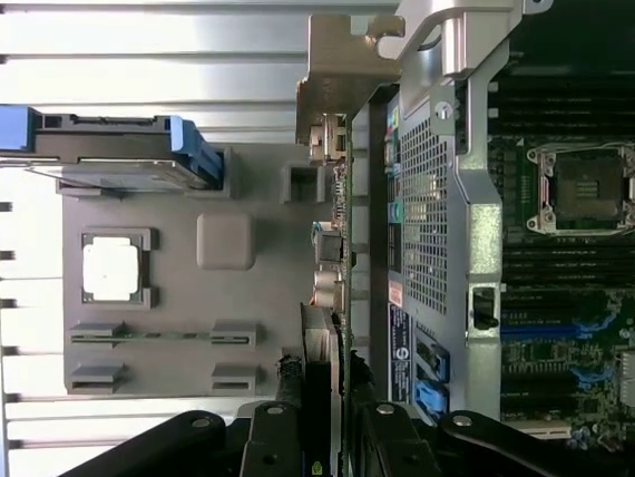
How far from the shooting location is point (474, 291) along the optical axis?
0.673 ft

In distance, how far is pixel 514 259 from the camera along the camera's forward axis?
1.182 ft

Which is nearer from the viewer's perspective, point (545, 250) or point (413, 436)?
point (413, 436)

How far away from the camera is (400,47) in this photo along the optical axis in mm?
257

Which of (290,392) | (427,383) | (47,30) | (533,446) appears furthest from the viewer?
(47,30)

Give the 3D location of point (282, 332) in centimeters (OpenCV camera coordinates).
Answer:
(-2.9, 7.8, 36.2)

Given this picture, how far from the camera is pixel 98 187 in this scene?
12.16 inches

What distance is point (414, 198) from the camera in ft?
0.936

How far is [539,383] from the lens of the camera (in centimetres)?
36.6

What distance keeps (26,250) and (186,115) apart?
0.173 metres

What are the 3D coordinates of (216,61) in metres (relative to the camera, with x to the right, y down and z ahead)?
(-0.083, -0.145, 0.358)

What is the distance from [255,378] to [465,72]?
0.845ft

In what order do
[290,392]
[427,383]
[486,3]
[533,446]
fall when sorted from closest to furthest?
1. [533,446]
2. [290,392]
3. [486,3]
4. [427,383]

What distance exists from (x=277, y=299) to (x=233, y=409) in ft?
0.335

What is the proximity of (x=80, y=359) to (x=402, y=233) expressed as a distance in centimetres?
27.5

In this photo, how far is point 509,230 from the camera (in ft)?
1.183

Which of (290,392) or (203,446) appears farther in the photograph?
(290,392)

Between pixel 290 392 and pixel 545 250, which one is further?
pixel 545 250

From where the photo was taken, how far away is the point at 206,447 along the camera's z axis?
0.301ft

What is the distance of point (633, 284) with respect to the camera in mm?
366

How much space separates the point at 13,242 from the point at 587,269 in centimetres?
47.3

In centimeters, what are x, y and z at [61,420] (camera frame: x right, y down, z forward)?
(-21.5, 15.3, 35.6)

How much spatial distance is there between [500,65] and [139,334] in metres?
0.307
